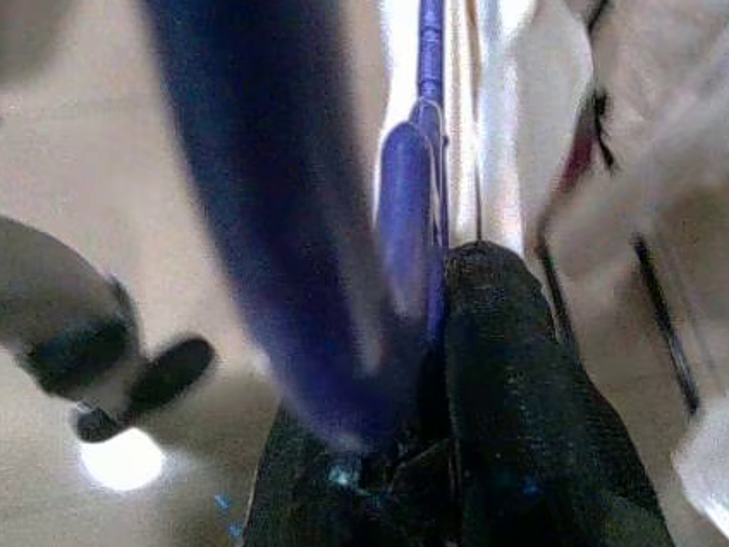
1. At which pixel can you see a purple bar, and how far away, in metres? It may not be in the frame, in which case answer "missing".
[432, 40], 0.110 m
